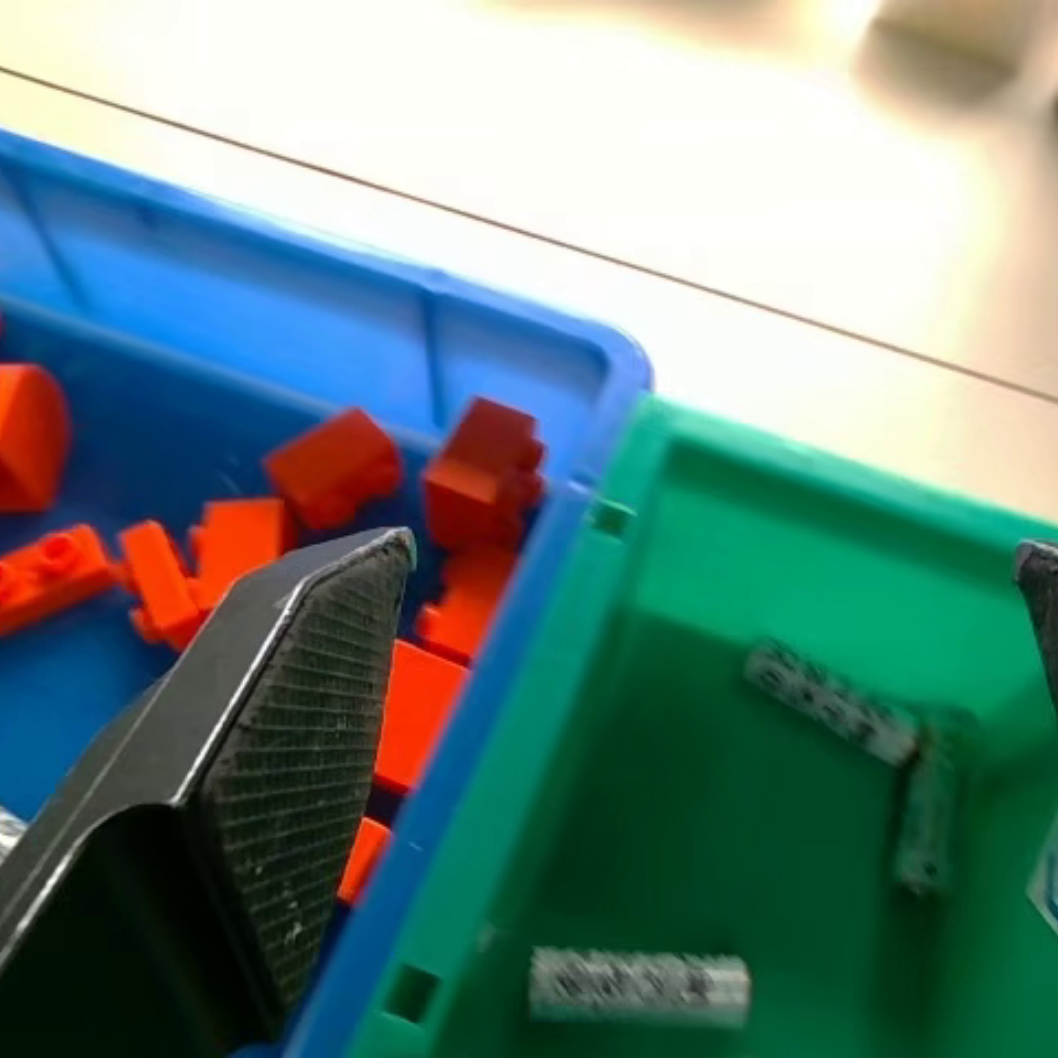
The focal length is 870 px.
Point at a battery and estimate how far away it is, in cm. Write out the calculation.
Pixel: (576, 986)
Opposite edges: (529, 983), (750, 993)
Size in pixels = √((750 - 529)² + (993 - 983)²) = 221 px
Actual size ≈ 4.6 cm
Depth = focal length · actual size / size in pixels = 870 · 4.6 / 221 = 18.1 cm
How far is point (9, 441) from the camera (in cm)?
22.0
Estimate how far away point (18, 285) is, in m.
0.263
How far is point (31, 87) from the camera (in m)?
0.360
